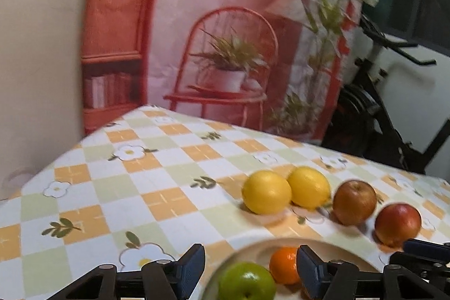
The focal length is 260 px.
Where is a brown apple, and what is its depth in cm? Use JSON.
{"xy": [354, 203], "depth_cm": 31.7}
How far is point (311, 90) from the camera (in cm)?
121.0
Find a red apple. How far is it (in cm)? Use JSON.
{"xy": [398, 221], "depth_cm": 29.6}
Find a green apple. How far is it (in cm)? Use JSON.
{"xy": [246, 287], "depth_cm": 18.0}
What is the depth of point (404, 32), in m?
1.29
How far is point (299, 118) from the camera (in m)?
1.27
